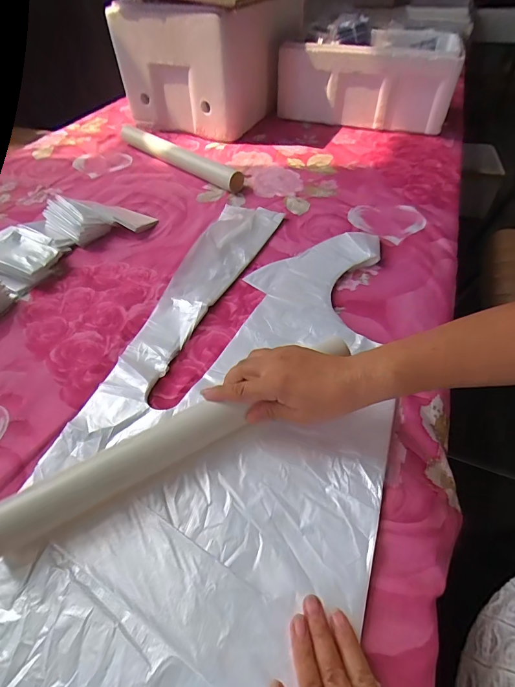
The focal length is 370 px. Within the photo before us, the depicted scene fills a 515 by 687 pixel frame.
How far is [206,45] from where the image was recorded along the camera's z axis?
71.0cm

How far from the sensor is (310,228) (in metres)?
0.622

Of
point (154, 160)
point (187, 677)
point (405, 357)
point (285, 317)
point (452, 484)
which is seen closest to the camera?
point (187, 677)

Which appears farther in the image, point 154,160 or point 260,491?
point 154,160

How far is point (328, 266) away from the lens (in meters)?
0.540

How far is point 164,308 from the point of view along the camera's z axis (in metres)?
0.482

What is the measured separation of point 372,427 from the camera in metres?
0.380

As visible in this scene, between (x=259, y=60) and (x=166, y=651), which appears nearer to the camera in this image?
(x=166, y=651)

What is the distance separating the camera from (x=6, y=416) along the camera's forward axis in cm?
39.0

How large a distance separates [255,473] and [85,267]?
0.406 m

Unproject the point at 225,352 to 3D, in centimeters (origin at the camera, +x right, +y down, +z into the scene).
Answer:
(-3.7, 1.1, 43.6)

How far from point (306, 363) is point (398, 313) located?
0.702 ft

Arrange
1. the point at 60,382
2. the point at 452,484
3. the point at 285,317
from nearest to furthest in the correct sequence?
the point at 452,484, the point at 60,382, the point at 285,317

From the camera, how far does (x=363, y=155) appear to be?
799 mm

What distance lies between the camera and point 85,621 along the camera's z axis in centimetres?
27.1

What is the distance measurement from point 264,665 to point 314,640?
0.039 m

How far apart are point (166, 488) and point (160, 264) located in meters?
0.338

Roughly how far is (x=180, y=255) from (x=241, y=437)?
32.2 centimetres

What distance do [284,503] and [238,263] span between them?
1.127ft

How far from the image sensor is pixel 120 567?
0.964ft

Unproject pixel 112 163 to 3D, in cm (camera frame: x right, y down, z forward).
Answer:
(-30.5, -38.0, 78.7)

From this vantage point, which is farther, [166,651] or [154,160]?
[154,160]

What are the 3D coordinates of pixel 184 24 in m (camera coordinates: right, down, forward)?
(-0.138, -0.603, 0.707)
